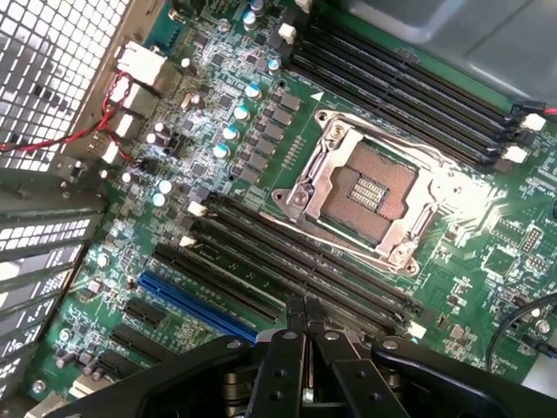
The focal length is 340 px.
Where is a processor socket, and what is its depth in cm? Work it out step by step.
Position in the image: (366, 196)
Edges: (304, 166), (430, 218)
Apparent span = √((430 − 304)² + (218 − 166)²) = 136 px
Real span ≈ 8.2 cm
Depth = focal length × real span / apparent span = 340 × 8.2 / 136 = 20.5 cm
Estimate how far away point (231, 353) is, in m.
0.098
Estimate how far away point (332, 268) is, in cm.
21.4
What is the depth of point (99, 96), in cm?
19.0
